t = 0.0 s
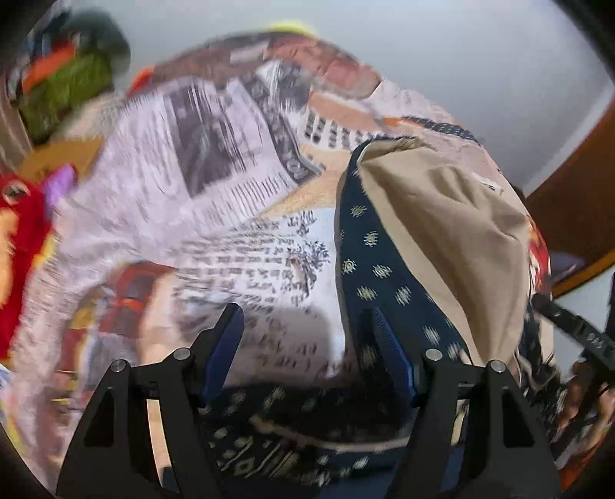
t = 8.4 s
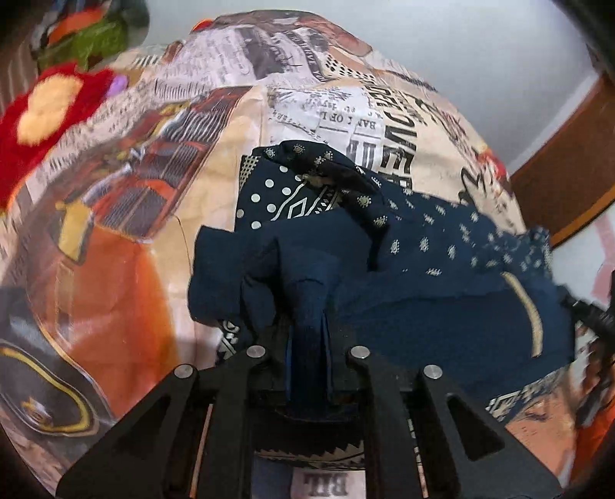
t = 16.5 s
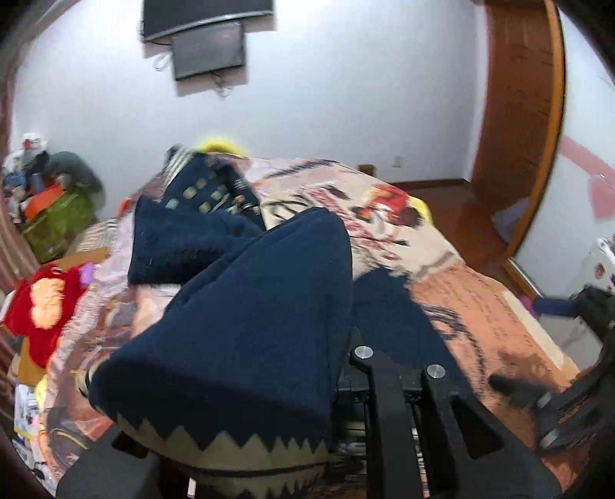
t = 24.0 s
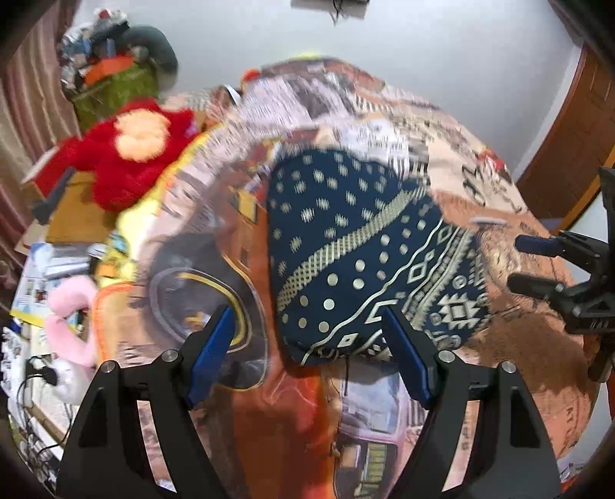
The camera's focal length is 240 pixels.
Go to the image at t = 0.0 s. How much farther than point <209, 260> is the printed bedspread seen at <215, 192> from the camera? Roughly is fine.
2 inches
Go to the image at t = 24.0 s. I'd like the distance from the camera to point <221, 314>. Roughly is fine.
4 inches
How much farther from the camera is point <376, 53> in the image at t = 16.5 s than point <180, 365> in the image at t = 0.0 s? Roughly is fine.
40 inches
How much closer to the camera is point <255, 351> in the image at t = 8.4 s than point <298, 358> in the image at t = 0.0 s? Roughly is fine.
2 inches
